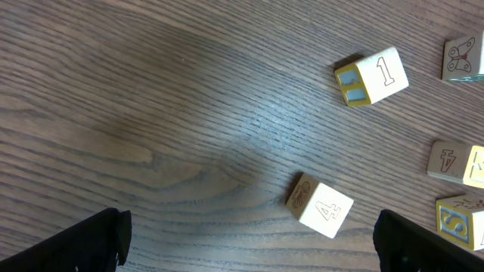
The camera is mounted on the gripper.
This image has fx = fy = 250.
Q1. how wide would u say the pale block at column 318, row 205 is
[centimetres] Format: JSON
A1. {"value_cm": 3.8}

